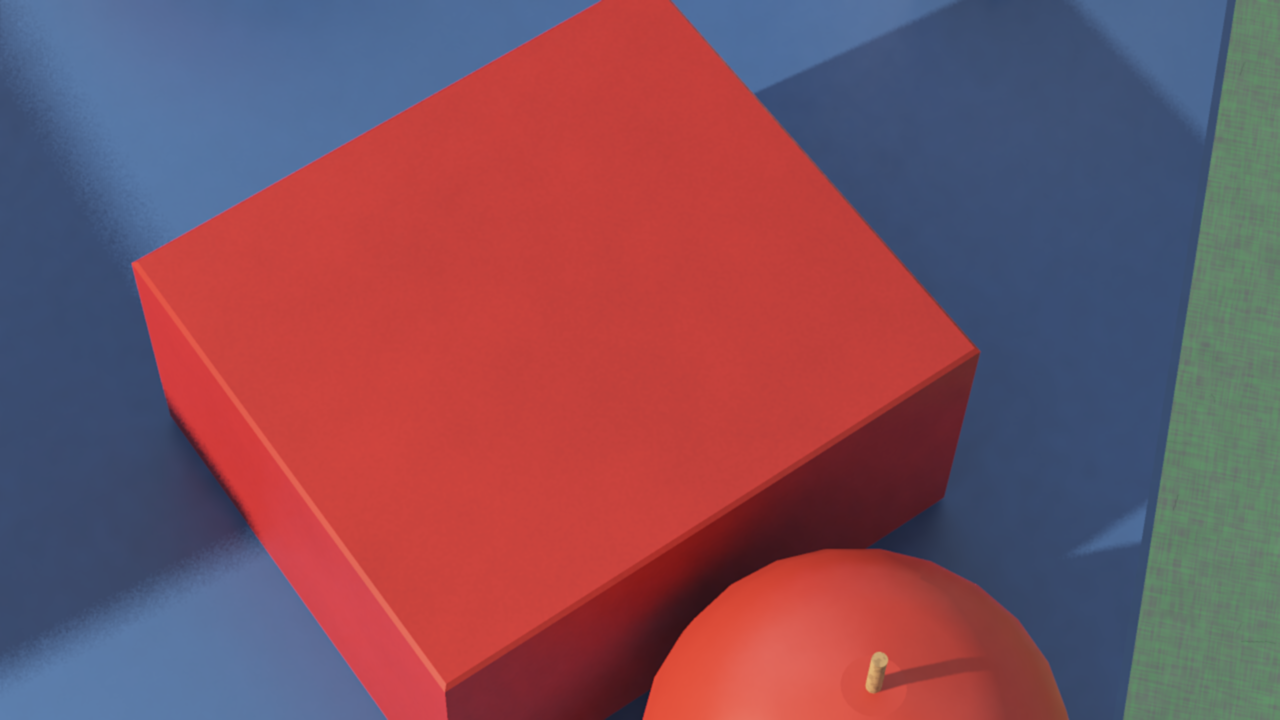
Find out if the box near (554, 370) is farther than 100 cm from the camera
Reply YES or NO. NO
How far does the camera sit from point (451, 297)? 49.0 cm
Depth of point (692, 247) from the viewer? 49.6 cm
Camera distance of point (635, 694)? 51.2 cm
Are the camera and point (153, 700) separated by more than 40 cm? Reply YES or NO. YES
